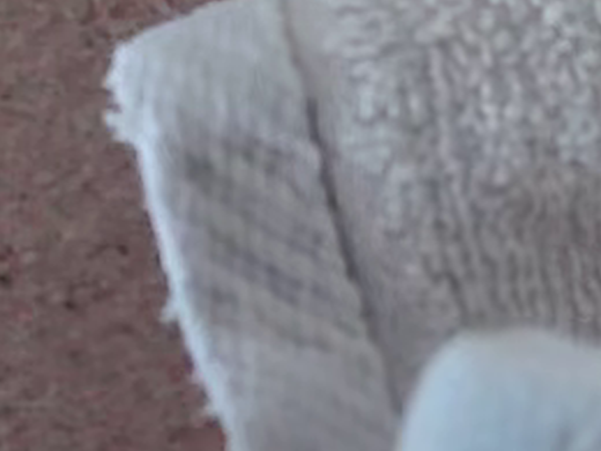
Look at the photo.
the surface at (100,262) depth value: 12.1 cm.
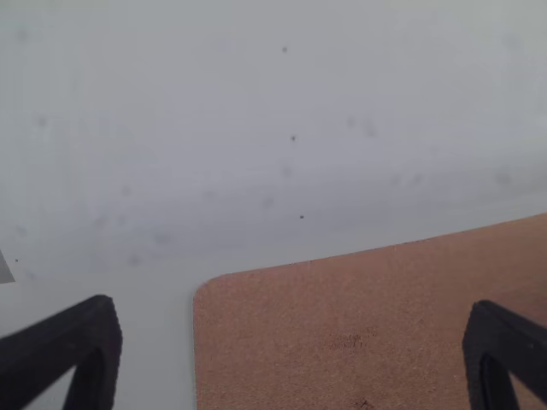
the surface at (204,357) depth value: 36.2 cm.
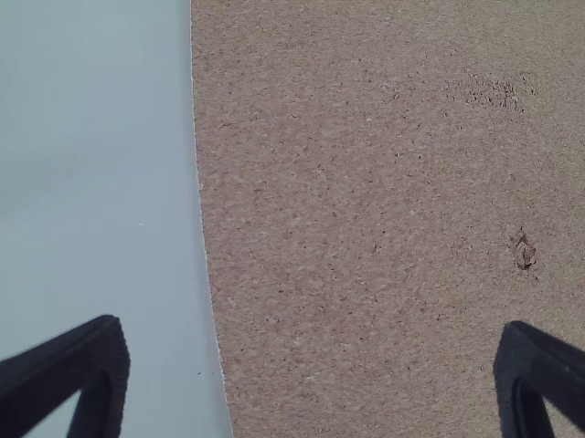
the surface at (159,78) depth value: 18.4 cm.
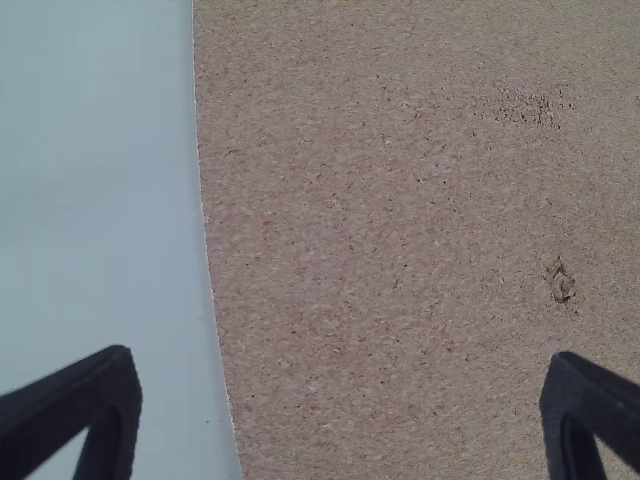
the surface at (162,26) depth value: 19.2 cm.
